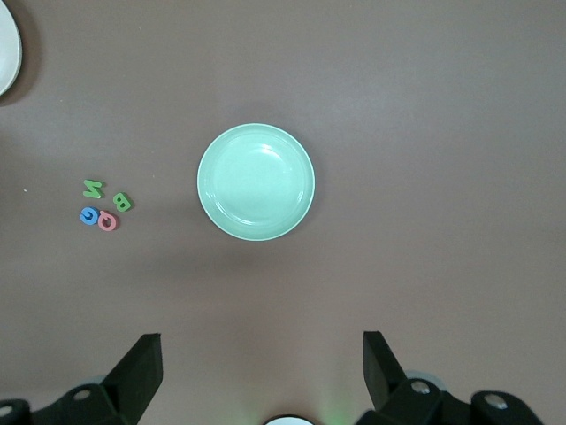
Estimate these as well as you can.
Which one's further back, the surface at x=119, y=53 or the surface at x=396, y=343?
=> surface at x=396, y=343
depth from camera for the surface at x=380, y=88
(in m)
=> 0.567
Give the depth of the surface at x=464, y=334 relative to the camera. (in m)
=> 0.648
